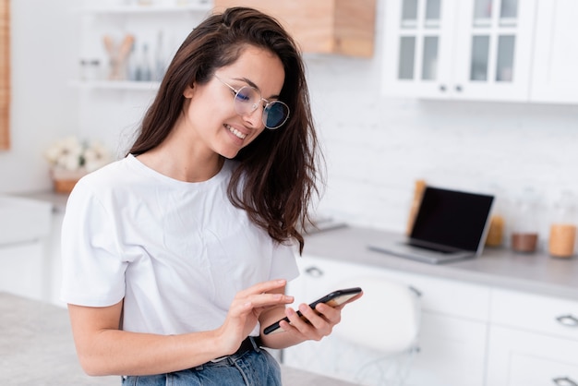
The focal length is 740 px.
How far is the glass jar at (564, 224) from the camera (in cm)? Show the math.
Opposite edges: (567, 191), (561, 258)
True size ≈ 28.5 cm
Size in the image = √((567 - 561)² + (258 - 191)²) = 67 px
Distance = focal length · true size / size in the image = 740 · 28.5 / 67 = 314.8 cm
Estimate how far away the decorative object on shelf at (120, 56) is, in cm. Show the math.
Opposite edges: (125, 35), (125, 79)
True size ≈ 25.3 cm
Size in the image = 79 - 35 = 44 px
Distance = focal length · true size / size in the image = 740 · 25.3 / 44 = 425.5 cm
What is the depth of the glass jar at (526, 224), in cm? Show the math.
Opposite edges: (529, 187), (523, 252)
True size ≈ 28.9 cm
Size in the image = √((529 - 523)² + (252 - 187)²) = 65 px
Distance = focal length · true size / size in the image = 740 · 28.9 / 65 = 329.0 cm
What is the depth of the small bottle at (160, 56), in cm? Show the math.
Opposite edges: (161, 30), (159, 81)
True size ≈ 29.0 cm
Size in the image = √((161 - 159)² + (81 - 30)²) = 51 px
Distance = focal length · true size / size in the image = 740 · 29.0 / 51 = 420.8 cm
